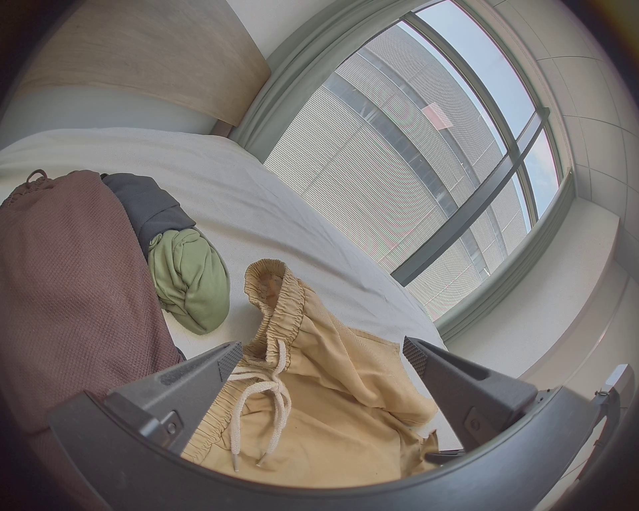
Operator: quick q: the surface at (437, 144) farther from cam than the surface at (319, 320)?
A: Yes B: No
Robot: A: Yes
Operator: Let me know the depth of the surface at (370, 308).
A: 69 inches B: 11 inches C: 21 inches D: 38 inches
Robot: C: 21 inches
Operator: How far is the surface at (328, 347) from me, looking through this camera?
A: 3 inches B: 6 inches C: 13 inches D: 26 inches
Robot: B: 6 inches
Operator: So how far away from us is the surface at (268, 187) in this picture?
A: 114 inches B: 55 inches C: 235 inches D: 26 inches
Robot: D: 26 inches
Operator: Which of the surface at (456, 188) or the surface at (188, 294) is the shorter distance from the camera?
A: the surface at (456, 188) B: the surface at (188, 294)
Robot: B: the surface at (188, 294)
